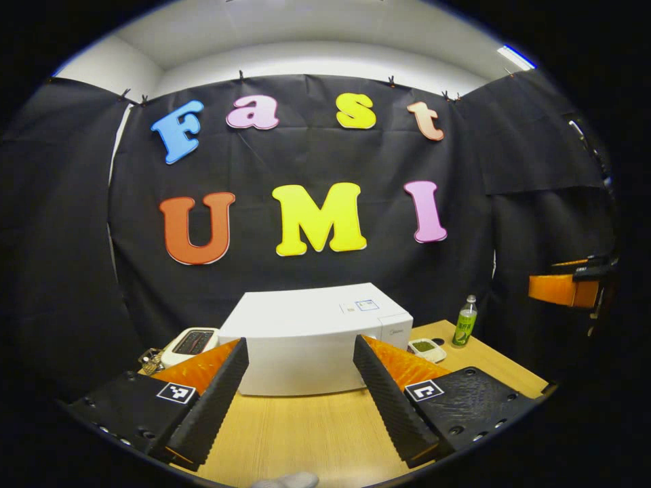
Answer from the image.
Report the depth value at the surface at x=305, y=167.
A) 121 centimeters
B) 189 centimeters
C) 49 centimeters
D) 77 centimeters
D
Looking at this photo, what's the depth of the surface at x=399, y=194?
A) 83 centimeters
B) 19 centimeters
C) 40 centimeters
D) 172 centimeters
A
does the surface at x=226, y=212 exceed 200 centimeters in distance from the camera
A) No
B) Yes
A
